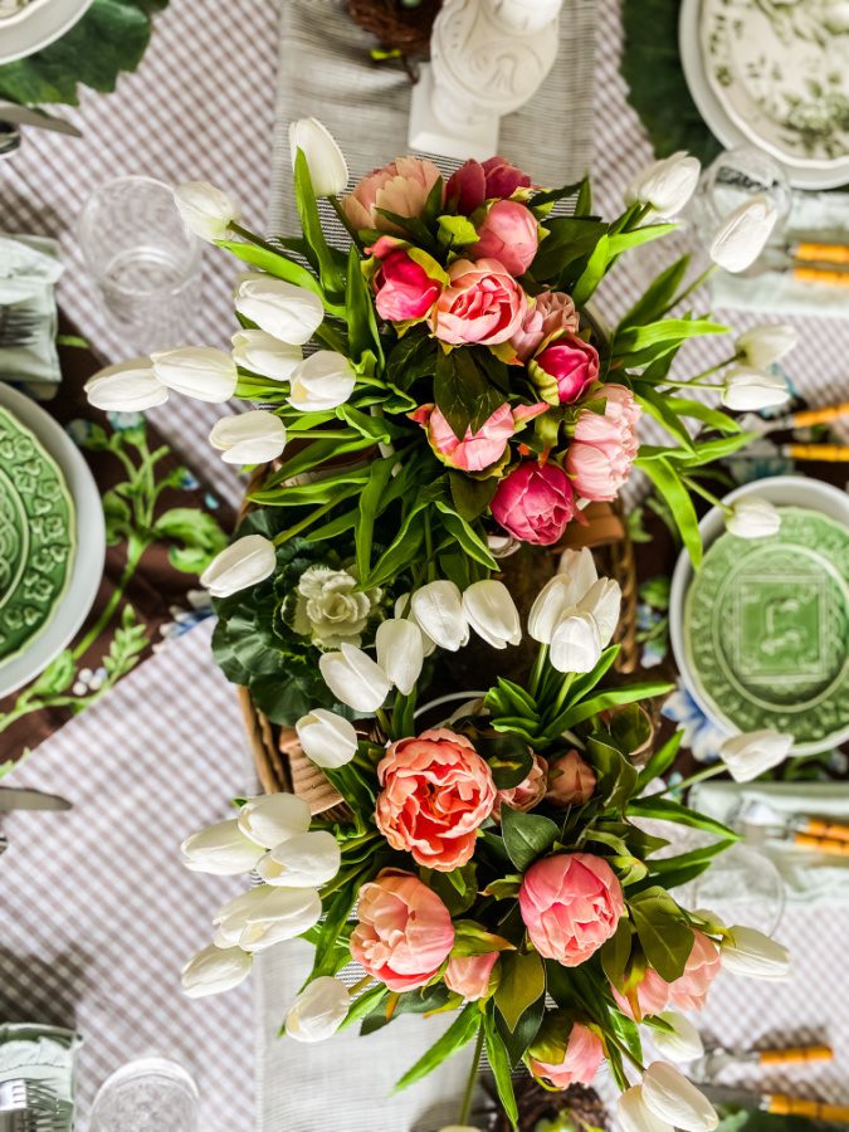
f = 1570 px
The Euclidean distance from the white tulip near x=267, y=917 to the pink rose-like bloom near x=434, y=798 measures 0.108 m.
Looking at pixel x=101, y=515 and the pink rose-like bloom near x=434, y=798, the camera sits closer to the pink rose-like bloom near x=434, y=798.
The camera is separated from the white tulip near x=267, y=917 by 0.827 m.
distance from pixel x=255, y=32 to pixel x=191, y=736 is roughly 0.564 m
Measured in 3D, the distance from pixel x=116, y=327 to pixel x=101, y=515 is 0.153 m.
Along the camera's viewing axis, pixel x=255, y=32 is 1.255 m out.
